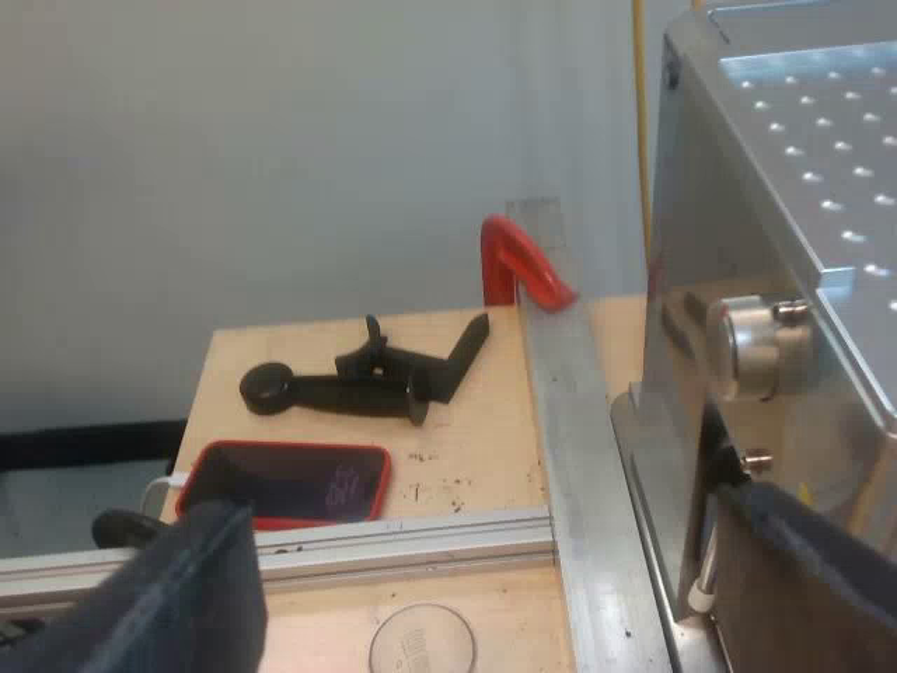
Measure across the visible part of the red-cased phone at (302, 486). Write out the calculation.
True span ≈ 14.8 cm
Edges: (187, 483), (386, 489)
Span in pixels = √((386 − 187)² + (489 − 483)²) = 199 px
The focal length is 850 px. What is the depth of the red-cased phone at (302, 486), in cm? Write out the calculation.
Depth = focal length × true span / span in pixels = 850 × 14.8 / 199 = 63.2 cm
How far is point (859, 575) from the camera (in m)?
0.088
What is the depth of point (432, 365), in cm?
69.4
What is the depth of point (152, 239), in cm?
112.4
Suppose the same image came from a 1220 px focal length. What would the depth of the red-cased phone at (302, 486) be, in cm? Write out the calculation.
Depth = focal length × true span / span in pixels = 1220 × 14.8 / 199 = 90.7 cm
